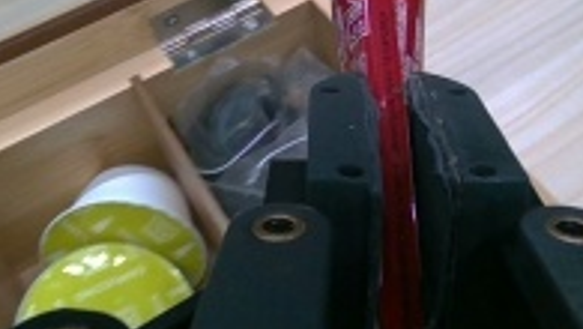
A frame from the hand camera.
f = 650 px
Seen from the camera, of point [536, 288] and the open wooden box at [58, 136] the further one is the open wooden box at [58, 136].
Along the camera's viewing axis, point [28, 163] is 215 mm out.
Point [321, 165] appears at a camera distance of 81 mm.
